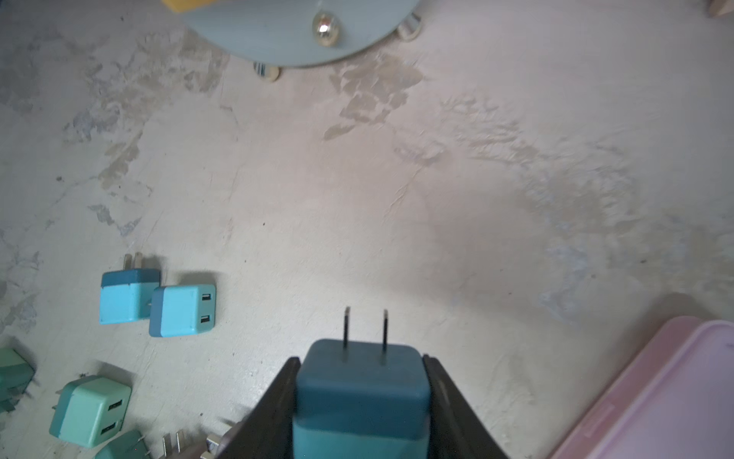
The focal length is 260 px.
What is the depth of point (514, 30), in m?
0.259
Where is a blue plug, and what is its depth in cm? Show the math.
Position in the image: (128, 285)
Endpoints: (129, 321), (131, 257)
Span in pixels = √((131 − 129)² + (321 − 257)²) = 64 px
Actual span ≈ 6.5 cm
Depth = focal length × actual span ÷ span in pixels = 260 × 6.5 ÷ 64 = 26.4 cm
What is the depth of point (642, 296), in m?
0.201
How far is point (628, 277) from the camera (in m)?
0.205
